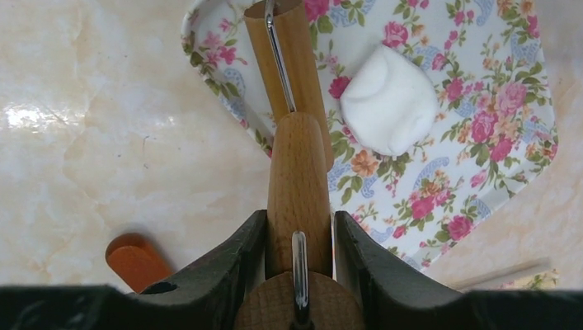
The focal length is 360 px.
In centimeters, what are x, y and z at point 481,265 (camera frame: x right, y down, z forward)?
(22.0, 11.6, 39.5)

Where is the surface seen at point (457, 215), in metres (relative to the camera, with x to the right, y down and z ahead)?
(0.161, 0.049, 0.336)

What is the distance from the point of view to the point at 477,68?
268 millimetres

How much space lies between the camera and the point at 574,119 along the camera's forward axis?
0.338 meters

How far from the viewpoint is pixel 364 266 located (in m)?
0.086

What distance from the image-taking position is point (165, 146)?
220 millimetres

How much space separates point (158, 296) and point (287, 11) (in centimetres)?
13.3

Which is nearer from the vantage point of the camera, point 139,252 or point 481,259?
point 139,252

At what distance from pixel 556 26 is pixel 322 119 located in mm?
237

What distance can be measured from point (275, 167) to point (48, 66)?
0.129m

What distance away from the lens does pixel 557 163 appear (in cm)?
36.1

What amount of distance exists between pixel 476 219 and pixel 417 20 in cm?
20.1

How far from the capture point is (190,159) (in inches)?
9.03

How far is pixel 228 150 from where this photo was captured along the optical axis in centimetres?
23.5

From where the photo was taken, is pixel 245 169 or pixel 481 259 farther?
pixel 481 259

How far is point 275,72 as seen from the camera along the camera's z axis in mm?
171

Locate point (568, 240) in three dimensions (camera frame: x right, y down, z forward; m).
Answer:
(0.364, 0.099, 0.441)

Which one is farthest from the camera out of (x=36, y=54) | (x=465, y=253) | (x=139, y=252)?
(x=465, y=253)

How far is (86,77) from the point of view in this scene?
0.629 ft

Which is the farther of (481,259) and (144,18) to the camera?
(481,259)

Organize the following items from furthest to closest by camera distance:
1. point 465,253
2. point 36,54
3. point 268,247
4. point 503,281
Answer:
point 503,281 → point 465,253 → point 36,54 → point 268,247

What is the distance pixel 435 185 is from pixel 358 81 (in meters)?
0.137

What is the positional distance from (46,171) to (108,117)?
1.81 inches
